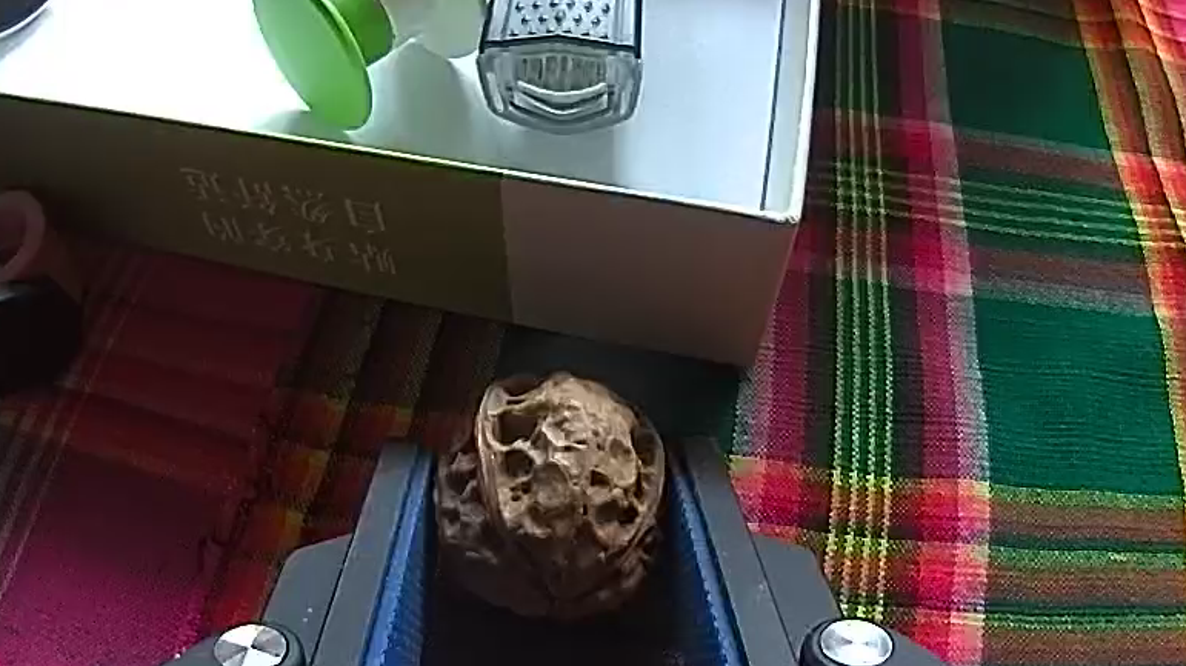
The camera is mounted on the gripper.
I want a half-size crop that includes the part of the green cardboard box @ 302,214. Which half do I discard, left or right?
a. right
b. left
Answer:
a
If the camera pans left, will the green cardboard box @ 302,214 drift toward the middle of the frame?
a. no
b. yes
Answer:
b
